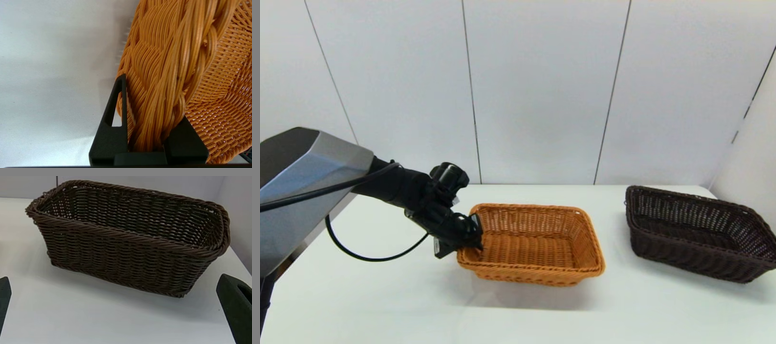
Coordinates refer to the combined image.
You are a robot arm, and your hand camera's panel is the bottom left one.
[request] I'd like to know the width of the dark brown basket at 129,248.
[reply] 26.2 cm
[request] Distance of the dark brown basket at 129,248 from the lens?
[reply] 36.3 cm
